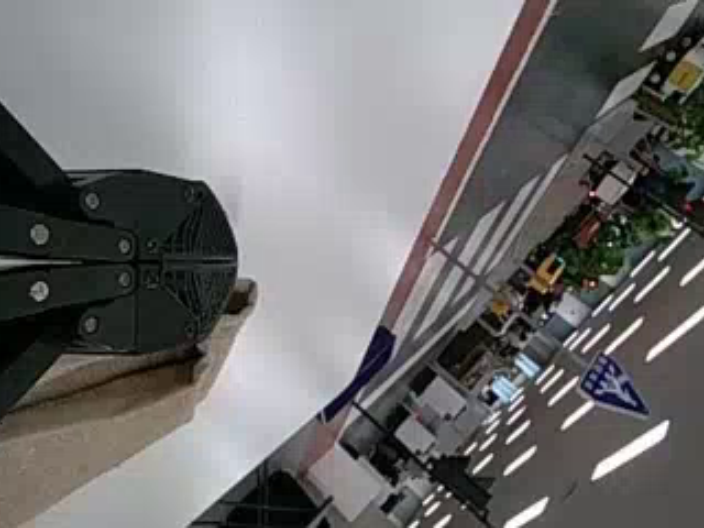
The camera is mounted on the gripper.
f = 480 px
1. Looking at this photo, what's the depth of the surface at x=606, y=91 in m? Just the number.
5.161
2. Looking at this photo, what's the depth of the surface at x=214, y=399 in m? Just the number.
0.555
3. Looking at this photo, what's the depth of the surface at x=449, y=126 in m? Just the number.
0.548
4. Looking at this photo, what's the depth of the surface at x=421, y=313 in m? Just the number.
5.268
5. Looking at this photo, what's the depth of the surface at x=392, y=405 in m? Just the number.
8.046
